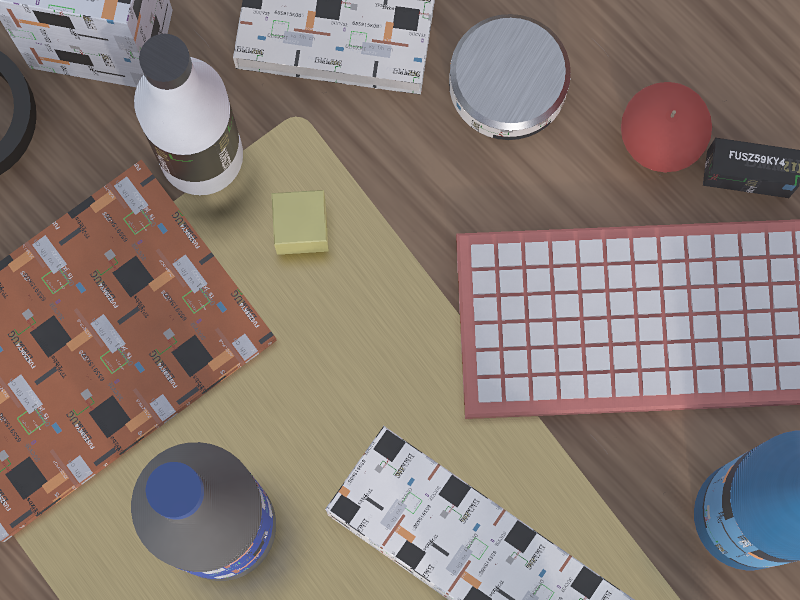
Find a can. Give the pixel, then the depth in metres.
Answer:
(509, 77), 1.378 metres

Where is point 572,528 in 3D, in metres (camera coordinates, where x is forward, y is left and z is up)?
(1.357, -0.119, -0.158)

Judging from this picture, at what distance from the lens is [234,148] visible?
1.347 meters

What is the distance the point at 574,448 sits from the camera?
4.485 feet

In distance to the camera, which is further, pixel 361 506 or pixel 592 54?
pixel 592 54

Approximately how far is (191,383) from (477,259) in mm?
217

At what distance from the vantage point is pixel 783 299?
1368 mm

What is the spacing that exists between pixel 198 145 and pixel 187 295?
14.2cm

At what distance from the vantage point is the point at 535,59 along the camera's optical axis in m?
1.380

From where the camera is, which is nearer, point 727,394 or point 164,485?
point 164,485

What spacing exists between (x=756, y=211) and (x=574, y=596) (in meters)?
0.313

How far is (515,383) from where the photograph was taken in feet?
4.453

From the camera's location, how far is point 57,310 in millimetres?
1369

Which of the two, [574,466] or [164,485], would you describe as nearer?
[164,485]

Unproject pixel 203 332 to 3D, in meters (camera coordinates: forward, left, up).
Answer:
(1.367, 0.137, -0.023)

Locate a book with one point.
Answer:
[108, 339]

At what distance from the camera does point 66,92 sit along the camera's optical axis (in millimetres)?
1411

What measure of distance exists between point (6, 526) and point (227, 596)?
15.8 cm

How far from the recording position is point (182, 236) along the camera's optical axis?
54.29 inches
